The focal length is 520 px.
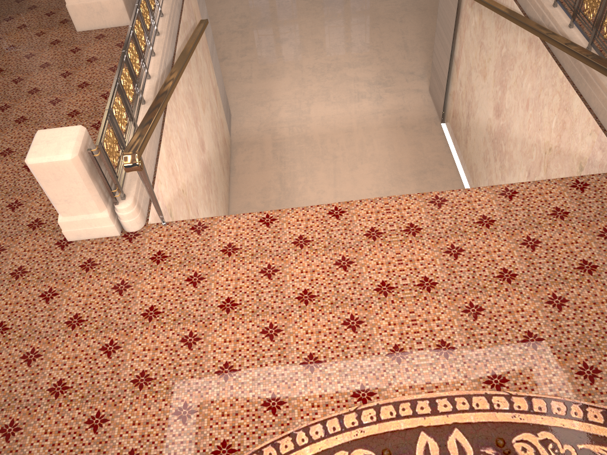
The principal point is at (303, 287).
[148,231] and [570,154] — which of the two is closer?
[148,231]

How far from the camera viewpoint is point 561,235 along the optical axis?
12.8 feet

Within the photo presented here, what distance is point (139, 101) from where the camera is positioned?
490cm

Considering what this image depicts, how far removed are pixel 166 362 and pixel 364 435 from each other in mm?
1409

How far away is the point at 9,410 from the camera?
3.43 m

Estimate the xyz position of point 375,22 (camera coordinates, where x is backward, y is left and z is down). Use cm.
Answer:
(-1203, -166, -610)

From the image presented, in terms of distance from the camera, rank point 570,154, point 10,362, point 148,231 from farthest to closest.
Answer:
point 570,154
point 148,231
point 10,362

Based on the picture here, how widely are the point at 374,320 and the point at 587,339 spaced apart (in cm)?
137

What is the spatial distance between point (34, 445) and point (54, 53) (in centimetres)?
508

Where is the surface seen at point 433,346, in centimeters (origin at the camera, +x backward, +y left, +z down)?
(-343, -85, 39)

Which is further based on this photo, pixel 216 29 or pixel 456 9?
pixel 216 29

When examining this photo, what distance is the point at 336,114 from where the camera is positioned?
1005 cm

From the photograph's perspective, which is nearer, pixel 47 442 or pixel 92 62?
pixel 47 442

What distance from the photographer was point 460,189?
14.1 ft

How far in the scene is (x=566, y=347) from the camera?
132 inches

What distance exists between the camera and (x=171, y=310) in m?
3.81

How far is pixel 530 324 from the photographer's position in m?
3.46

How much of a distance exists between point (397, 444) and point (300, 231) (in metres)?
1.85

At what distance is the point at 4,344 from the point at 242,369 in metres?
1.78

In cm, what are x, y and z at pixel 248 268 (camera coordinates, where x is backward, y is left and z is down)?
(-399, 42, -15)

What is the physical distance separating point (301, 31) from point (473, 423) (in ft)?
37.0

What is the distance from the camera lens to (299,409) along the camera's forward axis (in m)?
3.25

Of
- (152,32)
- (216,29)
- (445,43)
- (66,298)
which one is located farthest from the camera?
(216,29)
